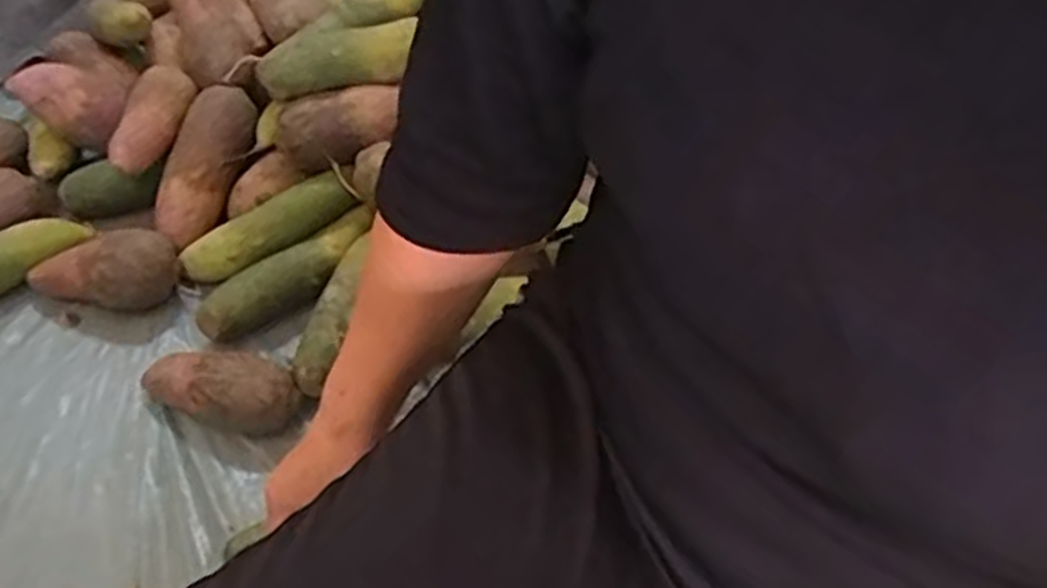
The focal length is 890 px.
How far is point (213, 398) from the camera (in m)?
0.738
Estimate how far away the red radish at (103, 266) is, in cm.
85.5
